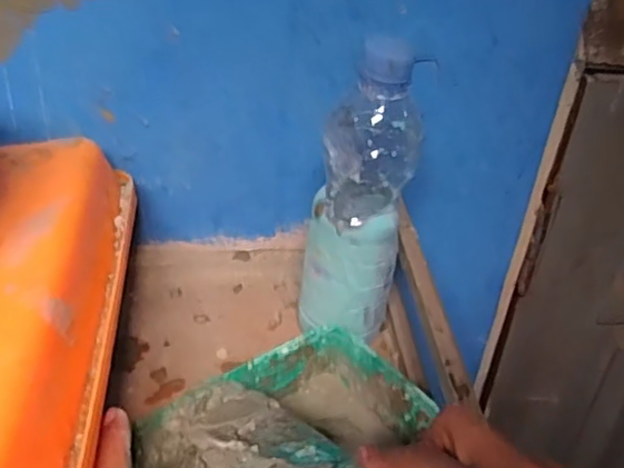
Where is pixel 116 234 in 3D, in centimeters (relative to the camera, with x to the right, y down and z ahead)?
(-12.8, -0.1, 44.9)

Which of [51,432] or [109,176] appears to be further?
[109,176]

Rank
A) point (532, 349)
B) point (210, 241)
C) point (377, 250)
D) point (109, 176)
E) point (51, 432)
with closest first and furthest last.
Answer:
1. point (51, 432)
2. point (377, 250)
3. point (109, 176)
4. point (210, 241)
5. point (532, 349)

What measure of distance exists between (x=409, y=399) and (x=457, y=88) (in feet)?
0.797

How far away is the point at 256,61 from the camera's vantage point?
484 millimetres

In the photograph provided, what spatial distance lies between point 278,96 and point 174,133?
85 mm

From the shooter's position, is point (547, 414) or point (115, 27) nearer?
point (115, 27)

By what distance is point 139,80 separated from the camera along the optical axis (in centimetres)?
48.5

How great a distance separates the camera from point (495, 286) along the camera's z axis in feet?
2.100

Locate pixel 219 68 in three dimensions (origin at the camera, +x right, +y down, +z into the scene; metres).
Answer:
(-0.067, -0.122, 0.485)

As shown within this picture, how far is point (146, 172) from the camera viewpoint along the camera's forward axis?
20.84 inches

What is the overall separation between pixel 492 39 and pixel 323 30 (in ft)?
0.426

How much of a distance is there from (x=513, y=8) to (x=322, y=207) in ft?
0.684

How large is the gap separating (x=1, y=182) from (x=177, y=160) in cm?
13.2

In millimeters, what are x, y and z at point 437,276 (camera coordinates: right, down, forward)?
(117, 39, 611)

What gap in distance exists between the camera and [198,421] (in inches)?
14.96

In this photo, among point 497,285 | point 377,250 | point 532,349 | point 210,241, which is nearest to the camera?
point 377,250

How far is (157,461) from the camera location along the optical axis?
394 millimetres

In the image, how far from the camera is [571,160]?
0.587m

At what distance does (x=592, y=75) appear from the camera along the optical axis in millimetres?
540

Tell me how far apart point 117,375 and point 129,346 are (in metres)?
0.027

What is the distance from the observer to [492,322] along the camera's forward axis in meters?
0.665

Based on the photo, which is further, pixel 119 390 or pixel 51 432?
pixel 119 390
